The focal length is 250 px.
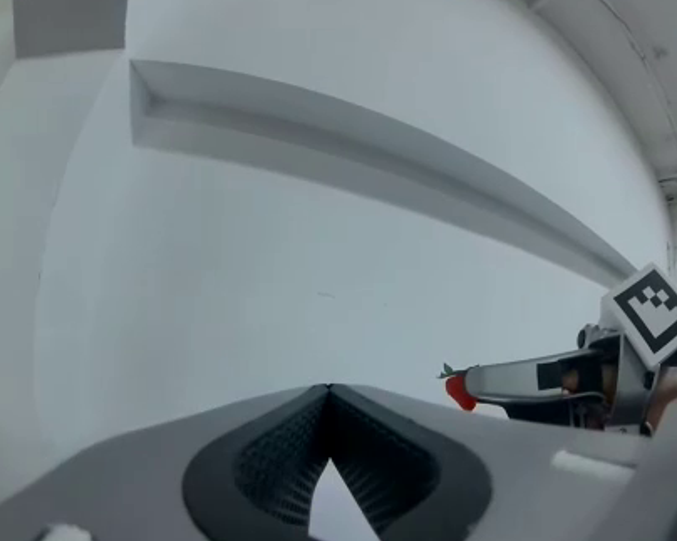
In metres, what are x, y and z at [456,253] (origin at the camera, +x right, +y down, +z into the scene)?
(0.373, -0.052, 0.757)

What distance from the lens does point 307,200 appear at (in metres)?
0.627

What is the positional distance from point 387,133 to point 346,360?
60.4cm

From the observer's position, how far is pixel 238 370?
0.562 meters

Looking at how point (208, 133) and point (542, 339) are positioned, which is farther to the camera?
point (542, 339)

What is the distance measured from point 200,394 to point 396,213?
70.0cm

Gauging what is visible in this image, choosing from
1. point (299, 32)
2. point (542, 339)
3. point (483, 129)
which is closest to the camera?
point (299, 32)

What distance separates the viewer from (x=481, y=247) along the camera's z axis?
791 millimetres

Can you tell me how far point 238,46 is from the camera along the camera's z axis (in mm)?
432

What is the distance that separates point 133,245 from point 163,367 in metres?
0.301

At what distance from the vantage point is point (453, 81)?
611 millimetres

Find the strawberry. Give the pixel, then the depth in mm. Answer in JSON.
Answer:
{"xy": [459, 391], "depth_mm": 188}

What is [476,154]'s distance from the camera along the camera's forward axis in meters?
0.609

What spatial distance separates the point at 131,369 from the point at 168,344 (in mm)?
122

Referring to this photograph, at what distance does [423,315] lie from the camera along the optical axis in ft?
2.333

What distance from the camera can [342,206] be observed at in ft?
2.143

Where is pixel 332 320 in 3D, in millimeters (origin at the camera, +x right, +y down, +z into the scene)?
(-15, 128, 633)
